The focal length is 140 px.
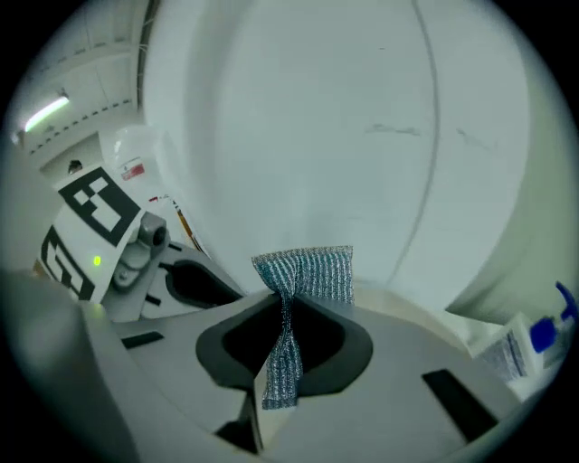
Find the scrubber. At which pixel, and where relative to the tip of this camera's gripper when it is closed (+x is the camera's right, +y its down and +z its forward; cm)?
(308, 272), offset (2.4, -1.4, 1.4)

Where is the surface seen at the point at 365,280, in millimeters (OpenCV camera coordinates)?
(108, 74, 175)

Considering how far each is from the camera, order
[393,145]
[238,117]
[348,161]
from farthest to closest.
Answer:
[238,117]
[348,161]
[393,145]

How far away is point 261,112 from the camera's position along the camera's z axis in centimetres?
15.2

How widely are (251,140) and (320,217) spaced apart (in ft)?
0.522

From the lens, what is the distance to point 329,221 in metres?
0.173

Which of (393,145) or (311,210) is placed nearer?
(393,145)

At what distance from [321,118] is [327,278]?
6.26 inches

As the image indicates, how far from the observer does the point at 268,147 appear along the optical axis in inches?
6.99

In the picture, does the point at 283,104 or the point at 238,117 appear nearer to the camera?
the point at 283,104

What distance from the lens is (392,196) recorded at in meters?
0.112

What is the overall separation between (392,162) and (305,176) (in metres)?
0.099

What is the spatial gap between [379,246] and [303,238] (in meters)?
0.112

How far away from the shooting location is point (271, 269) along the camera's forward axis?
0.383 feet

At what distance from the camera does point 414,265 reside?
0.119 meters

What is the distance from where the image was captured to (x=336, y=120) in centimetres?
11.0

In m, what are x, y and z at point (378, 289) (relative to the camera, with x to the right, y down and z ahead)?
(0.126, 0.086, 0.165)

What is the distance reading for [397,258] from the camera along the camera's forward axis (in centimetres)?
13.2
